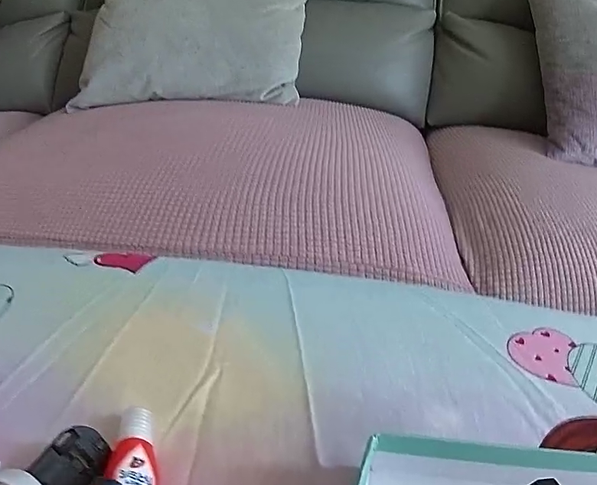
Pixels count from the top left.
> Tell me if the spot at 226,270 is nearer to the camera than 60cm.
Yes
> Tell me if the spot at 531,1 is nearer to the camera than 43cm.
No
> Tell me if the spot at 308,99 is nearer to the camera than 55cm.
No
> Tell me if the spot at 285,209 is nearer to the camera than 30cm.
No
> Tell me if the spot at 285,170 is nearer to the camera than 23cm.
No
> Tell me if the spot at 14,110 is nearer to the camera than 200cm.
Yes
